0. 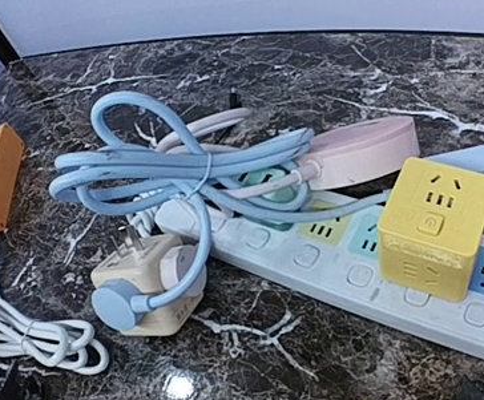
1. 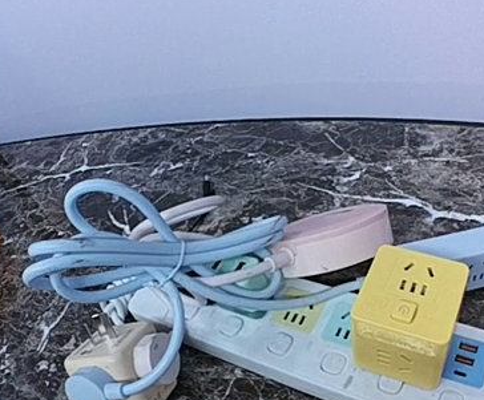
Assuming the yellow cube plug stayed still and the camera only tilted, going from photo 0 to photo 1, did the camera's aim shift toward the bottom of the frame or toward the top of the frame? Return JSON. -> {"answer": "toward the top of the frame"}
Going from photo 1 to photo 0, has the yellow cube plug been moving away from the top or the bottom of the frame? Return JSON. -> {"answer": "the bottom"}
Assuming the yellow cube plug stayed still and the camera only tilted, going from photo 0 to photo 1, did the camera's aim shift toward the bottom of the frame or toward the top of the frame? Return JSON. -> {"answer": "toward the top of the frame"}
